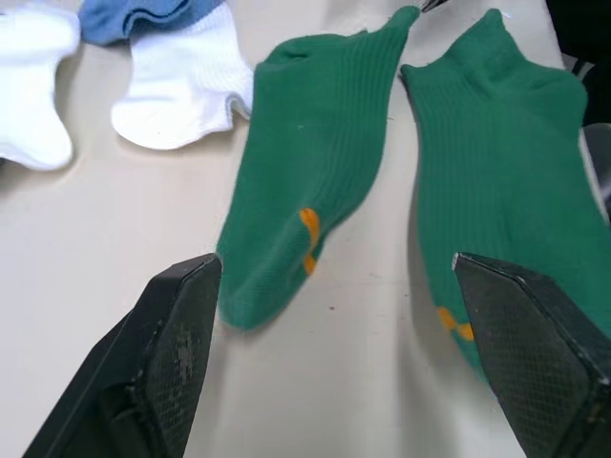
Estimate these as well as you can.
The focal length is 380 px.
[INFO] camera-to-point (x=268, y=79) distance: 22.6 cm
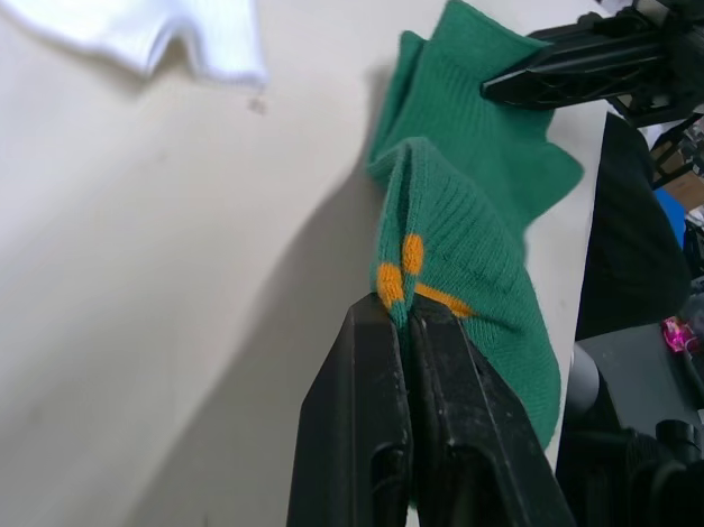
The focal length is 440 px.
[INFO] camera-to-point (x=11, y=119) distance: 11.3 cm
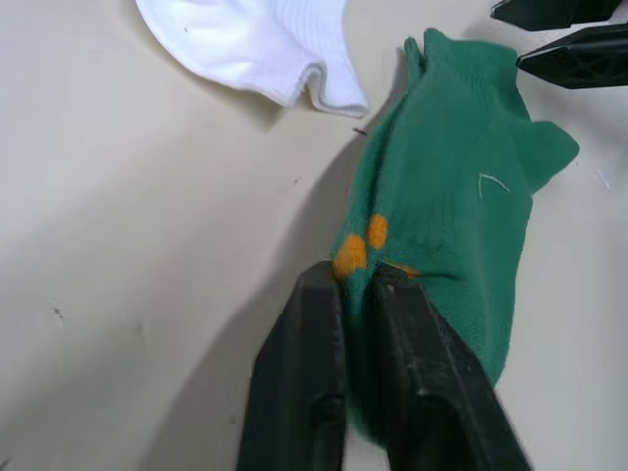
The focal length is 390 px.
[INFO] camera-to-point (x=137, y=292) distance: 9.5 cm
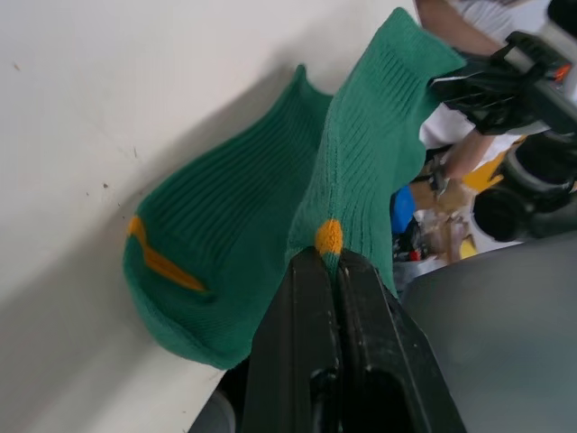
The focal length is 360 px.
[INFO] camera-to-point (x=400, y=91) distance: 18.7 cm
